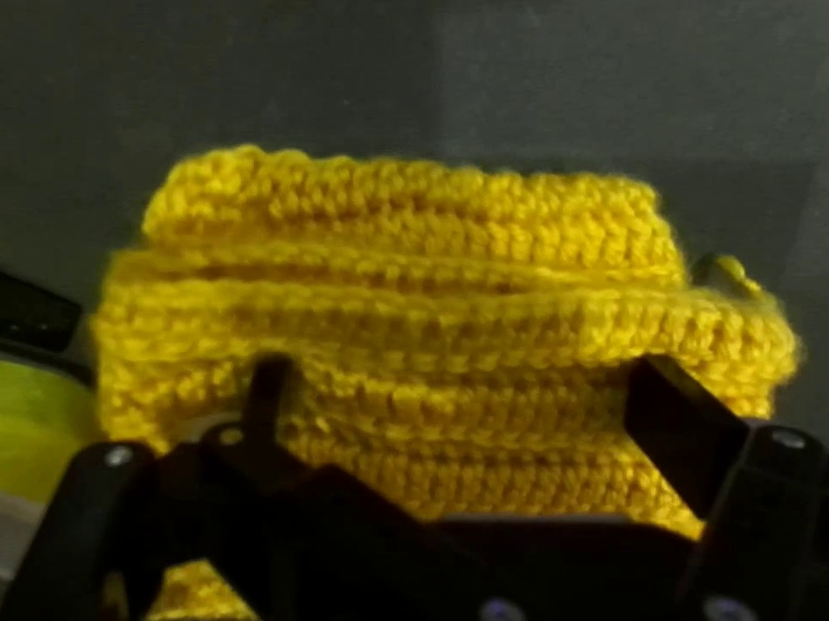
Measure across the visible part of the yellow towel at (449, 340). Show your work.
Real size: about 17.2 cm
Edges: (95, 311), (796, 369)
Apparent size = sqrt((796 - 95)^2 + (369 - 311)^2) = 703 px
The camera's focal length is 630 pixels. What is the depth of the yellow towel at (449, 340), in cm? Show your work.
Depth = focal length * real size / apparent size = 630 * 17.2 / 703 = 15.4 cm
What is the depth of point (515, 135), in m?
0.160
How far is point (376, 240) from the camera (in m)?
0.153
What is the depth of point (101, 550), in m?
0.087
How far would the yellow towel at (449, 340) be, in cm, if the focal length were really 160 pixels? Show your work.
Depth = focal length * real size / apparent size = 160 * 17.2 / 703 = 3.9 cm
